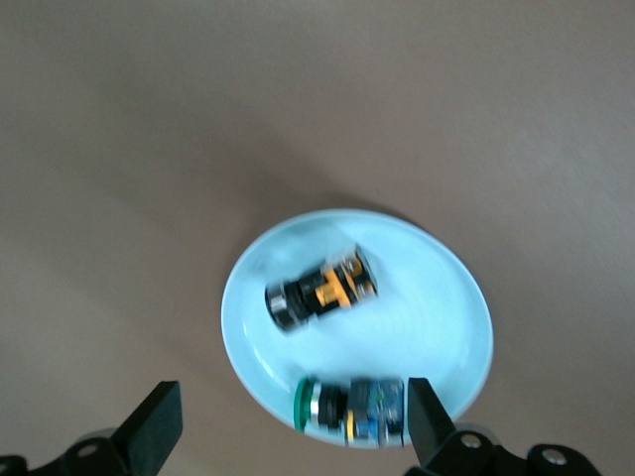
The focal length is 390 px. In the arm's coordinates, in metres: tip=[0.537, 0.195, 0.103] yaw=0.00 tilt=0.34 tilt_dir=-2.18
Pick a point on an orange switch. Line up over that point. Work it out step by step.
Orange switch: at (319, 294)
Spot straight below the gripper: (327, 301)
Error right in the image ≈ -0.005 m
Error up in the image ≈ 0.004 m
Image right, in the arm's axes = (cos(yaw), sin(yaw)) = (cos(0.00), sin(0.00)) = (1.000, 0.000)
Image up, in the arm's axes = (-sin(yaw), cos(yaw)) = (0.000, 1.000)
Move = error right × image right + error up × image up = -0.005 × (1.000, 0.000) + 0.004 × (0.000, 1.000) = (-0.005, 0.004) m
New position = tip + move = (0.537, 0.195) + (-0.005, 0.004) = (0.532, 0.199) m
Length of the move = √((-0.005)² + 0.004²) = 0.006 m
Lined up already (within 0.02 m)? 0.006 < 0.02, so yes
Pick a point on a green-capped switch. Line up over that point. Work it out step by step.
Green-capped switch: at (350, 407)
Spot straight below the gripper: (327, 301)
Error right in the image ≈ 0.014 m
Error up in the image ≈ -0.087 m
Image right, in the arm's axes = (cos(yaw), sin(yaw)) = (cos(0.00), sin(0.00)) = (1.000, 0.000)
Image up, in the arm's axes = (-sin(yaw), cos(yaw)) = (0.000, 1.000)
Move = error right × image right + error up × image up = 0.014 × (1.000, 0.000) + (-0.087) × (0.000, 1.000) = (0.014, -0.087) m
New position = tip + move = (0.537, 0.195) + (0.014, -0.087) = (0.551, 0.108) m
Length of the move = √(0.014² + (-0.087)²) = 0.088 m
Lined up already (within 0.02 m)? 0.088 ≥ 0.02, so no
